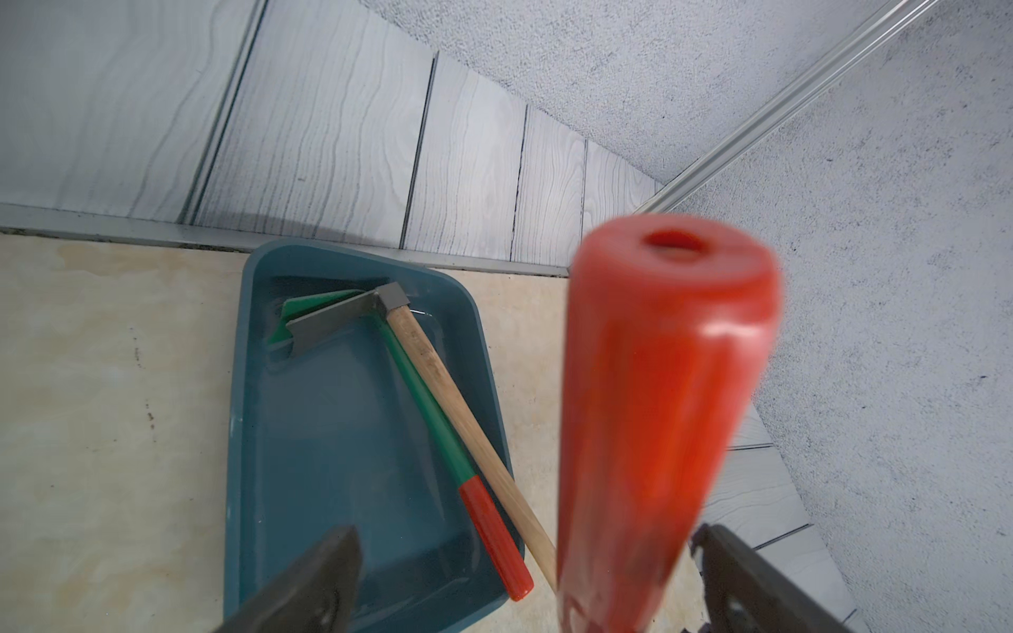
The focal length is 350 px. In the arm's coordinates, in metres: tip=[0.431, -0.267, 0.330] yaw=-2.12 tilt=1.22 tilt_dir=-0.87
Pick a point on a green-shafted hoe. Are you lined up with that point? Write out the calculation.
Green-shafted hoe: at (428, 405)
Spot straight below the gripper: (275, 588)
Offset right in the image: about 0.077 m
Offset up in the image: about 0.149 m
Image right, in the arm's axes = (cos(yaw), sin(yaw)) = (cos(-2.12), sin(-2.12)) = (-0.522, -0.853)
Image up, in the arm's axes = (-sin(yaw), cos(yaw)) = (0.853, -0.522)
Move = offset right * image right + offset up * image up = 0.077 * (-0.522, -0.853) + 0.149 * (0.853, -0.522) = (0.087, -0.143) m
New position = tip + move = (0.431, -0.267) + (0.087, -0.143) = (0.518, -0.410) m
Distance to move = sqrt(0.087^2 + (-0.143)^2) = 0.167 m
Lined up (within 0.02 m)? 0.167 >= 0.02, so no
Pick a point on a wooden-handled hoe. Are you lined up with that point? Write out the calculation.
Wooden-handled hoe: at (466, 415)
Spot straight below the gripper: (275, 588)
Offset right in the image: about 0.111 m
Offset up in the image: about 0.139 m
Image right, in the arm's axes = (cos(yaw), sin(yaw)) = (cos(-2.12), sin(-2.12)) = (-0.522, -0.853)
Image up, in the arm's axes = (-sin(yaw), cos(yaw)) = (0.853, -0.522)
Move = offset right * image right + offset up * image up = 0.111 * (-0.522, -0.853) + 0.139 * (0.853, -0.522) = (0.061, -0.167) m
New position = tip + move = (0.431, -0.267) + (0.061, -0.167) = (0.492, -0.434) m
Distance to move = sqrt(0.061^2 + (-0.167)^2) = 0.178 m
Lined up (within 0.02 m)? 0.178 >= 0.02, so no
